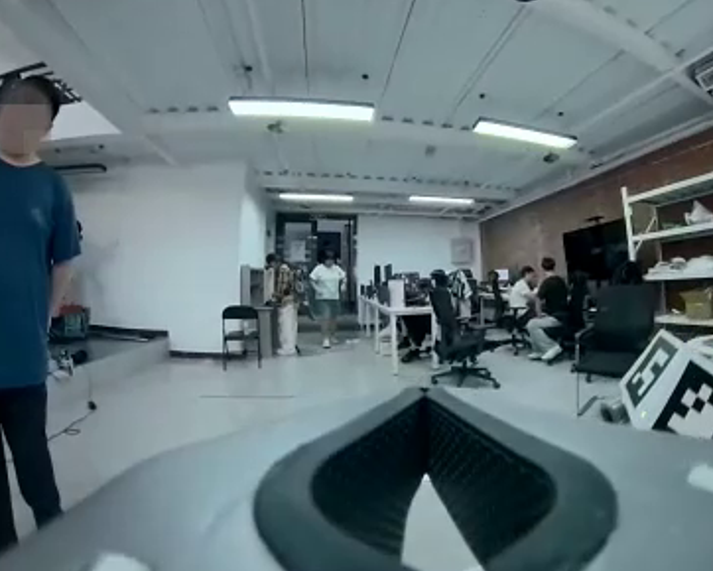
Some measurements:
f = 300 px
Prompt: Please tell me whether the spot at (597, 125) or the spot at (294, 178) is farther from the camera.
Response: The spot at (294, 178)

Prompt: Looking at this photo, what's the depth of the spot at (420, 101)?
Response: 2.62 metres

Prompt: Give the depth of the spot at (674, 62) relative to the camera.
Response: 1.12 metres

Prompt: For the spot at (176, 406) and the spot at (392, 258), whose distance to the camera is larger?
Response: The spot at (392, 258)

